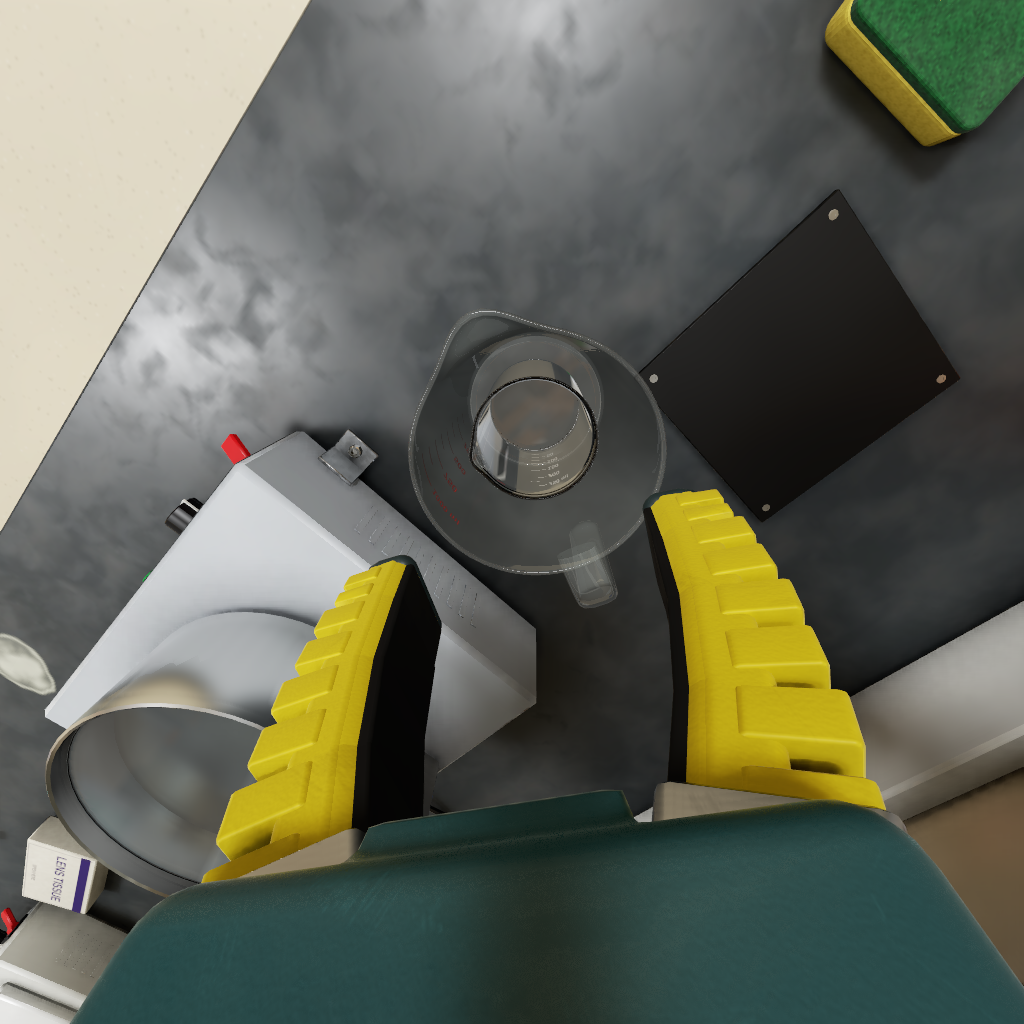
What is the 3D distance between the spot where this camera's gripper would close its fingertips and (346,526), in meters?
0.216

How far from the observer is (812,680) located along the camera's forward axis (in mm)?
67

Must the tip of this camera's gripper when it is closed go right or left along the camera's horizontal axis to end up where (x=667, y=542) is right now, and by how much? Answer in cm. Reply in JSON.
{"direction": "right", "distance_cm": 2.9}

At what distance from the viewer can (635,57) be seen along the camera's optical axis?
0.892 ft

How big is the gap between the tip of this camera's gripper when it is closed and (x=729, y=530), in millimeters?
56

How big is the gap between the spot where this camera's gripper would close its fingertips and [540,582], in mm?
281

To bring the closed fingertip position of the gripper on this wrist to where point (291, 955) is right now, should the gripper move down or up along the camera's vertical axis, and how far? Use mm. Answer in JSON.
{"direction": "down", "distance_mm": 21}

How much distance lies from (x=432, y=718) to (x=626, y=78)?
1.426 feet

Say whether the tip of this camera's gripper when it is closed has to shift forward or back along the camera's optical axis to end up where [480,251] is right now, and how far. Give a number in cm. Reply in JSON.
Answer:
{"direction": "forward", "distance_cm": 17.6}

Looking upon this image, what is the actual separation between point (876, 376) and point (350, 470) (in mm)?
386

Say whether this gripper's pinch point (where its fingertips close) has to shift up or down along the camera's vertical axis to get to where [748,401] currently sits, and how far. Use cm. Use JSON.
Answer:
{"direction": "up", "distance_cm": 9.8}

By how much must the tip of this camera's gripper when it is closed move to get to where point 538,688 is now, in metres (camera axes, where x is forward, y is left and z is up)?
(0.327, -0.019, -0.155)

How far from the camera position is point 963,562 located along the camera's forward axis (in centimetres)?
39.1

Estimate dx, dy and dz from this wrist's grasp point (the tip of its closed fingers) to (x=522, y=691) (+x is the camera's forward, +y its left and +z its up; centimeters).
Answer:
(20.7, -0.1, -11.2)

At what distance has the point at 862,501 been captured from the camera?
374 mm

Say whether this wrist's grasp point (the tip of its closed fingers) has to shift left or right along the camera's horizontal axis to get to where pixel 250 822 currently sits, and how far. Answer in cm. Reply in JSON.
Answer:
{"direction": "left", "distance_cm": 4.5}

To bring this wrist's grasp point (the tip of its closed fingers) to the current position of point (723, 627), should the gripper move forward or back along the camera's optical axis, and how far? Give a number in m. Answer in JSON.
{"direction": "back", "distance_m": 0.061}

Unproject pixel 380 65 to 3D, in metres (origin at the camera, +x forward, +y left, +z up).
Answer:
(0.278, 0.077, 0.262)

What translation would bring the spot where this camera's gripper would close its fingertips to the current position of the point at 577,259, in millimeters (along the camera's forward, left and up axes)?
(175, -37, 186)

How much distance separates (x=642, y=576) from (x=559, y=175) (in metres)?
0.300
